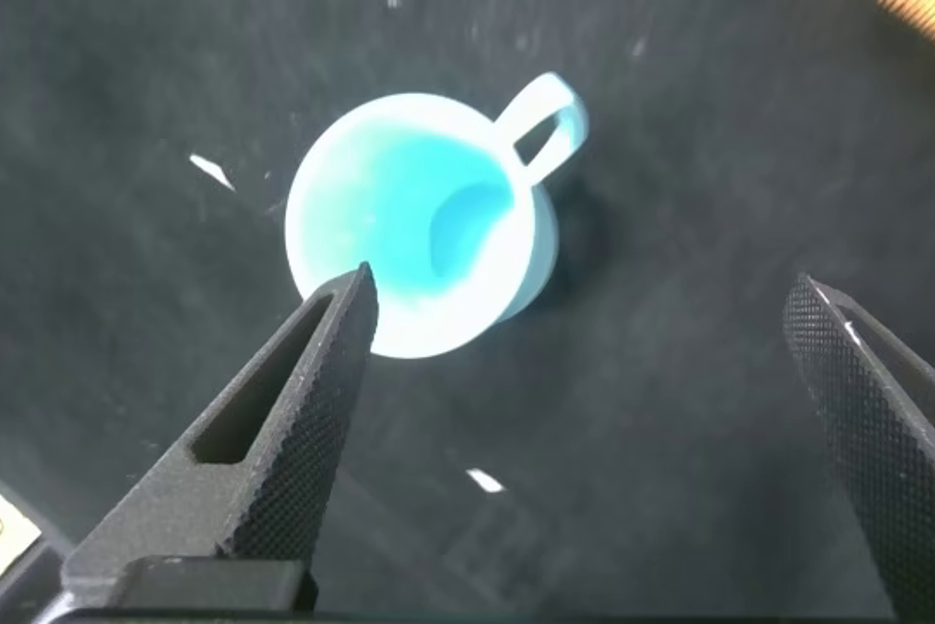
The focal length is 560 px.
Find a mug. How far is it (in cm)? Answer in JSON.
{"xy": [416, 198], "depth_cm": 23.5}
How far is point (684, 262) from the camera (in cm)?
24.9
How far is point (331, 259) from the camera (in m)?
0.19
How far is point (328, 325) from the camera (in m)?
0.11
